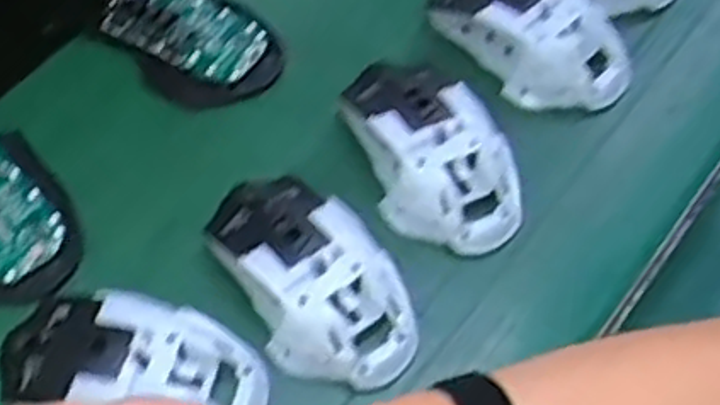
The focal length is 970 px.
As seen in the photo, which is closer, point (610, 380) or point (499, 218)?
point (610, 380)

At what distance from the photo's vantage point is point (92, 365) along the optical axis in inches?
15.40

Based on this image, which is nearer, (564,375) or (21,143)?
(564,375)

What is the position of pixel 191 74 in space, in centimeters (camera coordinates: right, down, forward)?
(-9.1, -6.9, 51.7)

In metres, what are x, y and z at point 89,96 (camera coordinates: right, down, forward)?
(-0.146, -0.058, 0.514)

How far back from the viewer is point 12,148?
490mm

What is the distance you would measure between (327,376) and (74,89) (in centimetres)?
21.5

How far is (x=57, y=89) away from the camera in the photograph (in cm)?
51.2

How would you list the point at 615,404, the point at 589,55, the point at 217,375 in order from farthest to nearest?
the point at 589,55 → the point at 217,375 → the point at 615,404

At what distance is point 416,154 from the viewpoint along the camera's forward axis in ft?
1.505

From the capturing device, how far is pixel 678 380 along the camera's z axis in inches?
14.05

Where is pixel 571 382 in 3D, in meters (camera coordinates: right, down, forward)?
(0.077, 0.066, 0.364)

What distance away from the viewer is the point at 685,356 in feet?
1.204

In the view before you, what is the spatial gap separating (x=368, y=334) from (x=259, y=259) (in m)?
0.062

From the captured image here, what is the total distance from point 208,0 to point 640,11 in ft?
0.783

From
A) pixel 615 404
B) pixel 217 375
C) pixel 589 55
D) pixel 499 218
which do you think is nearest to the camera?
pixel 615 404

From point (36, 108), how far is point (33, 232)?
8.4 cm

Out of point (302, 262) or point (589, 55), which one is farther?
point (589, 55)

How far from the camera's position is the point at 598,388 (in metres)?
0.357

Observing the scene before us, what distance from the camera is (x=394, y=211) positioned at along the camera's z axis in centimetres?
47.2

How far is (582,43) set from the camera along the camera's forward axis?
20.25 inches

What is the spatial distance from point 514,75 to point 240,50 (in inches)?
5.78

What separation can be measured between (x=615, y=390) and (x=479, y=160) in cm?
15.0
